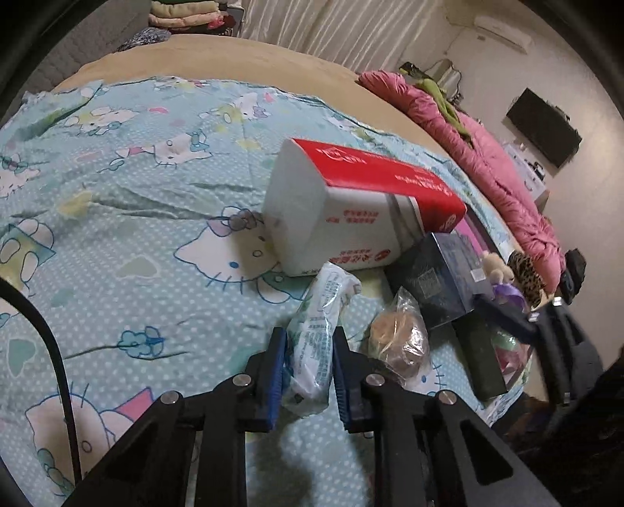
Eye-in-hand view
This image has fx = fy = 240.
straight-line distance the small plush toy at [495, 265] to the dark blue box at [440, 281] (cm)	12
range to the black box at [484, 358] (cm)	20
proximity winner the pink quilt at [487, 155] vs the cartoon-print bedsheet at [136, 218]	cartoon-print bedsheet
closer: the brown bun at [401, 343] or the spot at [239, 379]	spot at [239, 379]
the dark blue box at [440, 281] distance from lens (cm)	17
the spot at [195, 379] depth (cm)	11
estimated depth of the small plush toy at [495, 265] (cm)	22
nearer the camera, the spot at [383, 259] or the spot at [128, 302]	spot at [128, 302]
